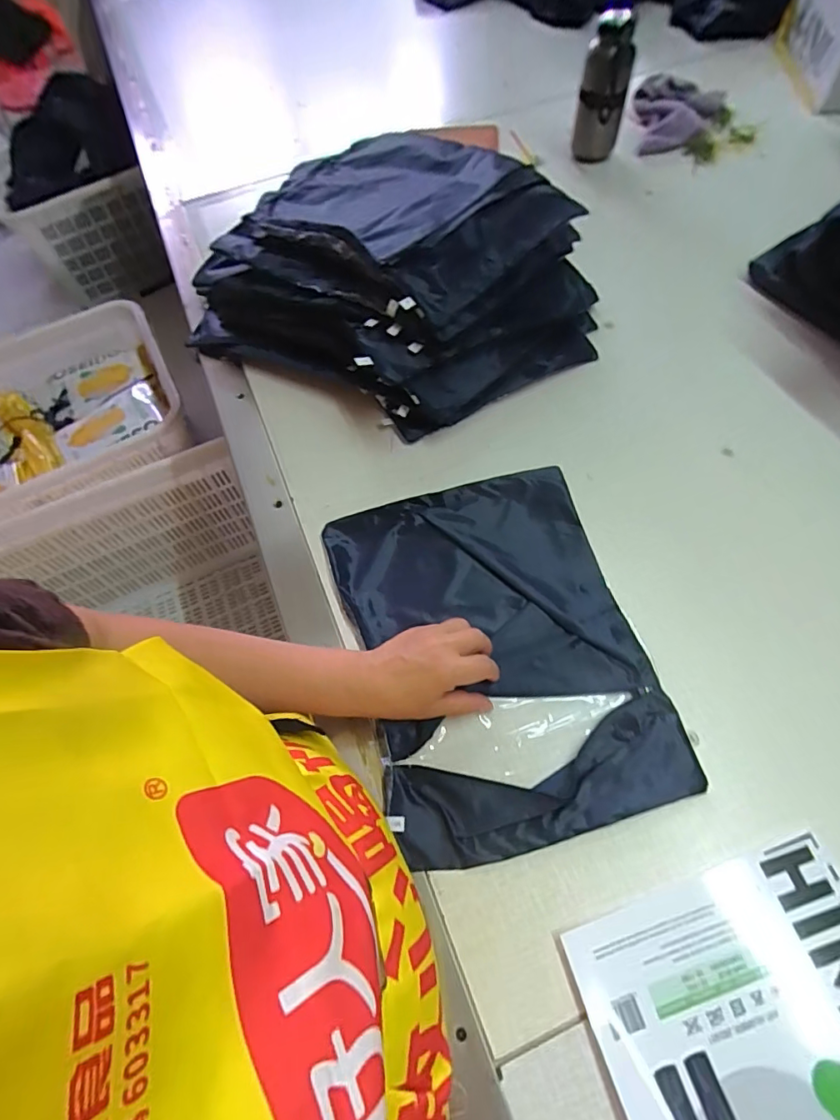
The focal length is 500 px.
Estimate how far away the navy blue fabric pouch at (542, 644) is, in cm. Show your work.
Opposite edges: (442, 490), (560, 843)
True span ~ 35.4 cm
Apparent span = sqrt((560 - 442)**2 + (843 - 490)**2) = 372 px
Distance = focal length * true span / apparent span = 500 * 35.4 / 372 = 47.6 cm
